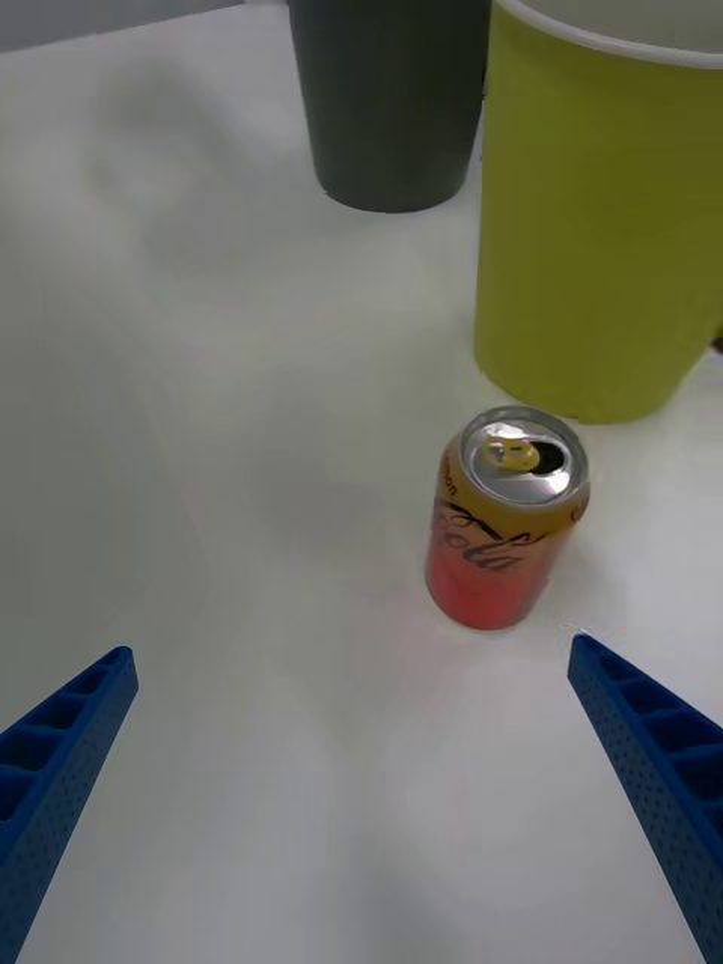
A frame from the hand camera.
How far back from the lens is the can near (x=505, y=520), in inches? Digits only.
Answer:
9.5
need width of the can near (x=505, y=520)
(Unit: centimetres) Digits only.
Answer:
6.2
